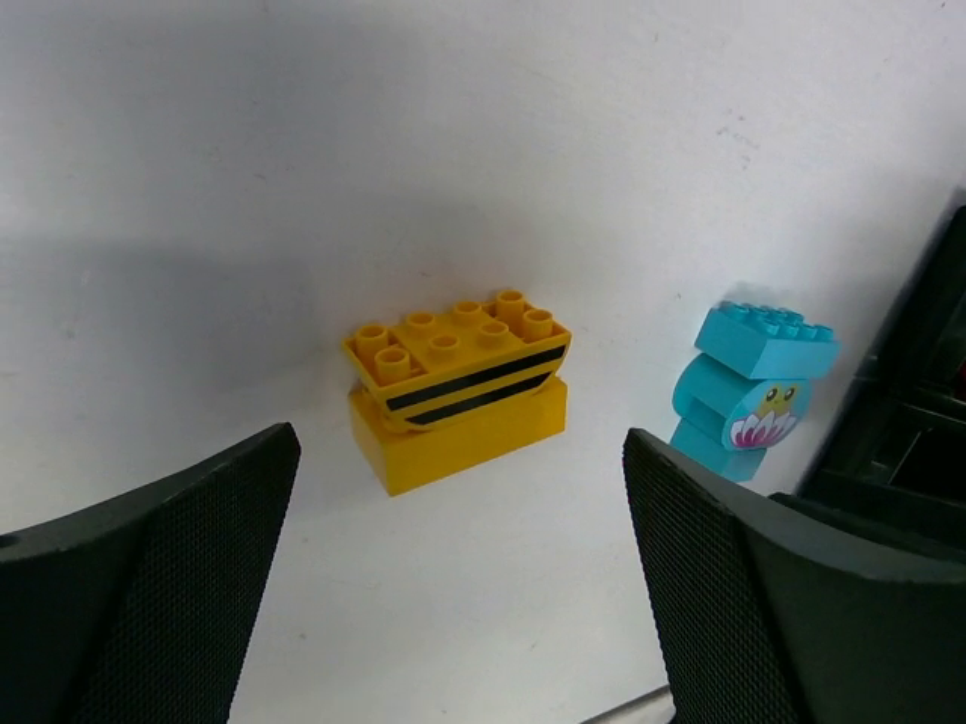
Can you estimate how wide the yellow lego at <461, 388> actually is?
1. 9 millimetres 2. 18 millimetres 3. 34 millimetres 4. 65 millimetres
4
